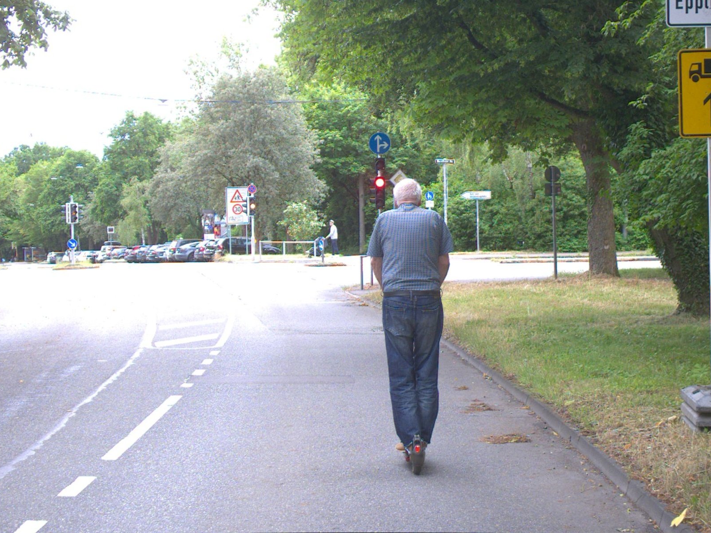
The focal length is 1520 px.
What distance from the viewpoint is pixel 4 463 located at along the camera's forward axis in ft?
33.7

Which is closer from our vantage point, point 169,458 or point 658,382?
point 169,458

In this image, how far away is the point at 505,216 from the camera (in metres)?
73.0

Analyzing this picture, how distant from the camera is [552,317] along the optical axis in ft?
73.1

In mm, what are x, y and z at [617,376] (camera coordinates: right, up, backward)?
(2545, -1063, -14784)

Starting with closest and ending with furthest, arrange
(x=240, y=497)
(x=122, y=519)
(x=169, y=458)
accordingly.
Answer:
(x=122, y=519) → (x=240, y=497) → (x=169, y=458)

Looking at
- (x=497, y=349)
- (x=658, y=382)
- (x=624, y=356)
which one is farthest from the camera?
(x=497, y=349)

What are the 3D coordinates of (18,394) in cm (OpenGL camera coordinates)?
(-331, -125, -1499)

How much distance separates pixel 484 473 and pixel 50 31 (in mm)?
16187

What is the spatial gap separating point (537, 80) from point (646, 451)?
11.6m

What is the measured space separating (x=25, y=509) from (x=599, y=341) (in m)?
10.7

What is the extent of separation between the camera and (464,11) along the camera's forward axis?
20.5m

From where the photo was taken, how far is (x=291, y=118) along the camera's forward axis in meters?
79.6

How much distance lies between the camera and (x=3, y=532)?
7.84 metres

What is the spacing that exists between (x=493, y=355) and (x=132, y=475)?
9.14m

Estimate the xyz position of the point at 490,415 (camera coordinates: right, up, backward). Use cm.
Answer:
(119, -131, -1344)

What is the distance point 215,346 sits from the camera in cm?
2144

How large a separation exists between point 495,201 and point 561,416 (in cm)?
6064

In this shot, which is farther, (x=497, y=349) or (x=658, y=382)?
(x=497, y=349)

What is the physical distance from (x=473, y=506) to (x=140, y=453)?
9.85ft

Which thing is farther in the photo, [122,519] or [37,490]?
[37,490]

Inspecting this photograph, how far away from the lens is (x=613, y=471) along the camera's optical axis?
9.81 metres

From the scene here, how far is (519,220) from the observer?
7233cm
